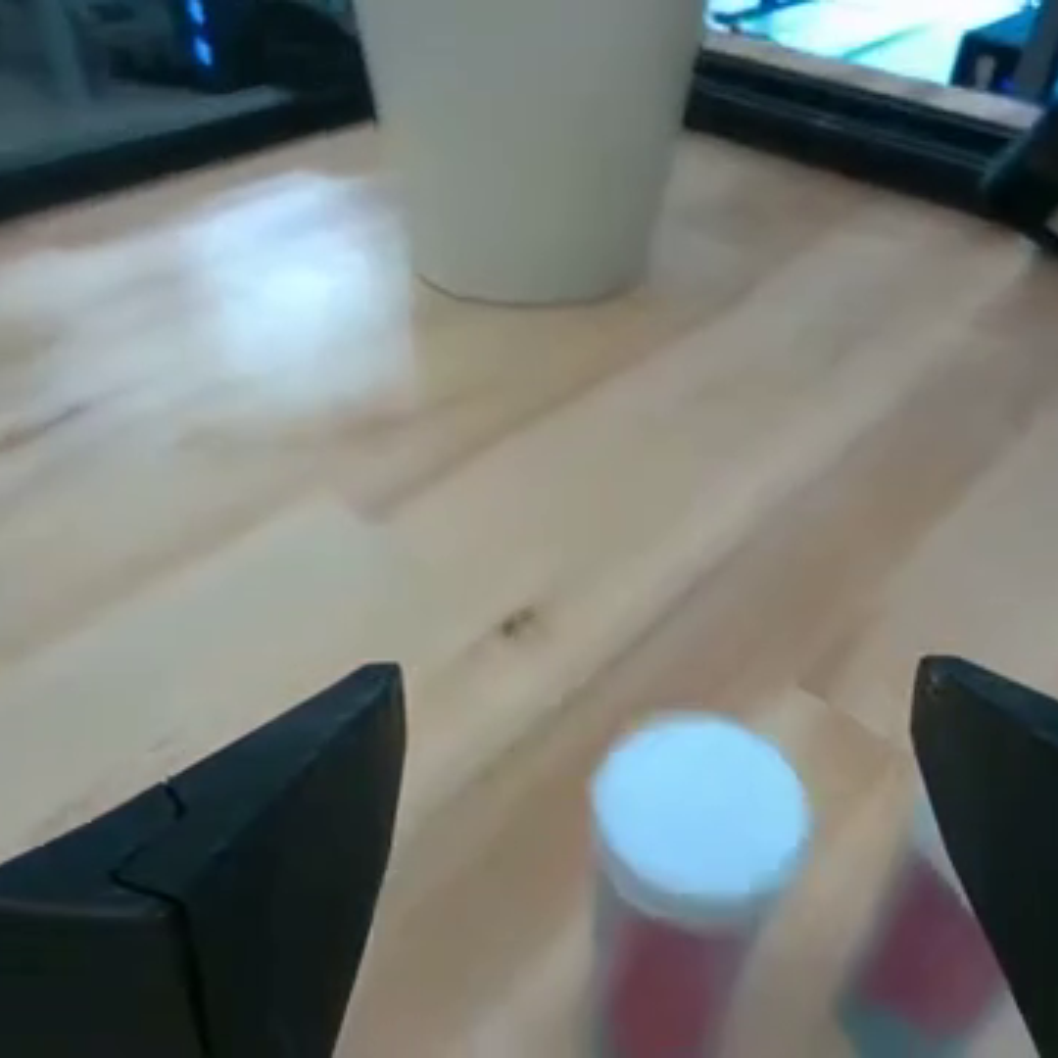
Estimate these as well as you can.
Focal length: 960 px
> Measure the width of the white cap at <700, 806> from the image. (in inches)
Around 1.0 in across.
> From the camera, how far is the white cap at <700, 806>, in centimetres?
11.9 cm.
